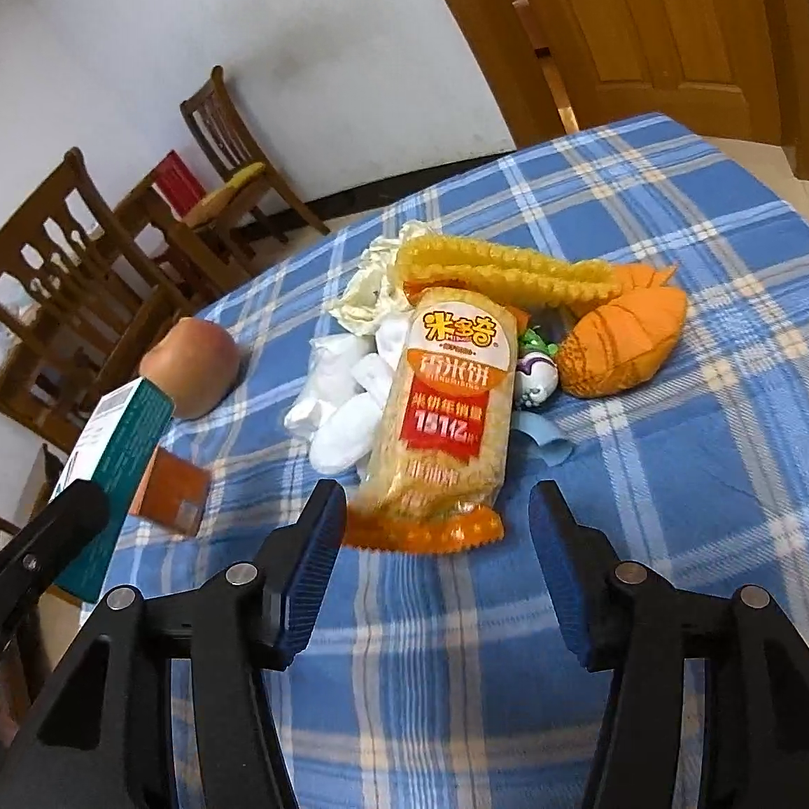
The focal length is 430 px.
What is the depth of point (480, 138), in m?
1.271
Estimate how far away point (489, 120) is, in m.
1.196
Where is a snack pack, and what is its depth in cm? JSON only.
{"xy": [437, 466], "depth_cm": 12.5}
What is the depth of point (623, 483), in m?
0.137
